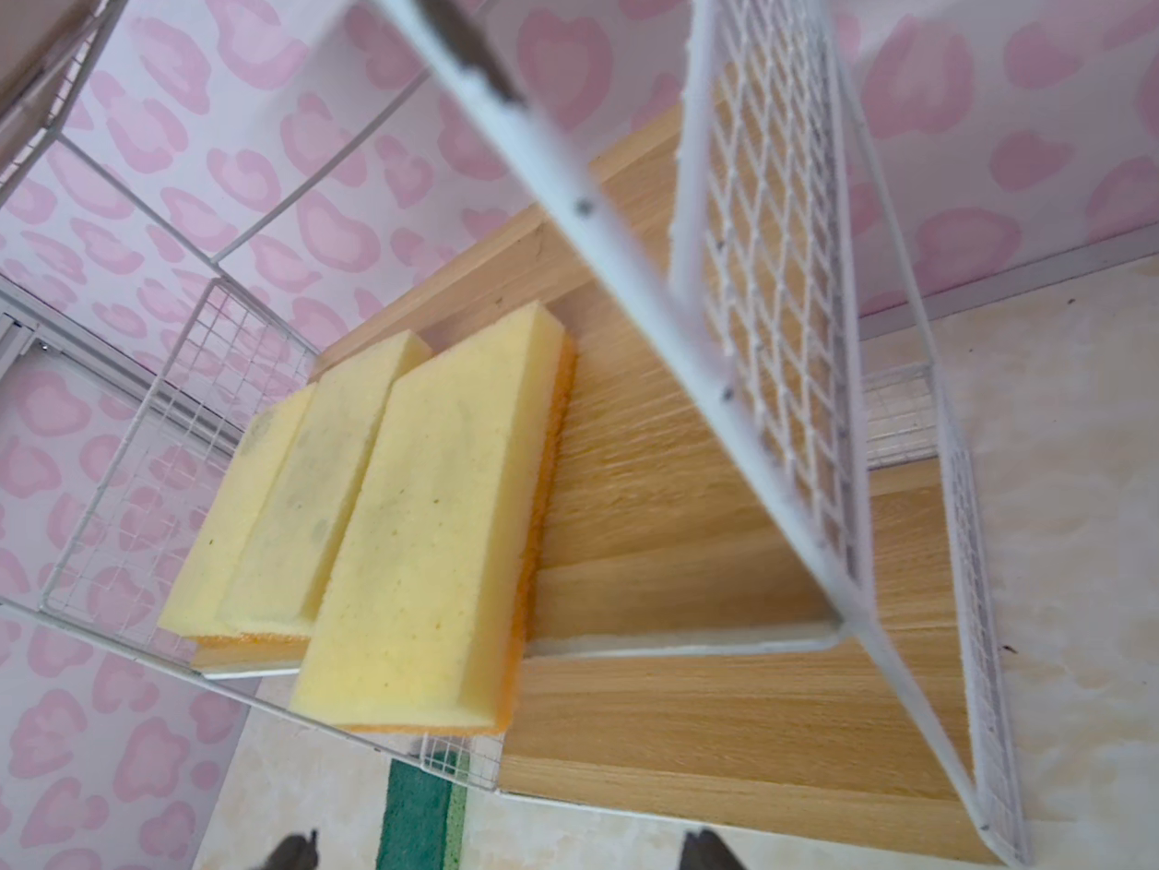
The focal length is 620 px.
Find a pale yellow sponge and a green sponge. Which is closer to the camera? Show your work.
Pale yellow sponge: at (416, 647), depth ≈ 15.2 cm
Green sponge: at (421, 816), depth ≈ 46.7 cm
Compare the depths: 15.2 < 46.7
Answer: pale yellow sponge
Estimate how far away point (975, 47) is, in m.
0.307
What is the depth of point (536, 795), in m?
0.423
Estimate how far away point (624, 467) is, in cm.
15.7
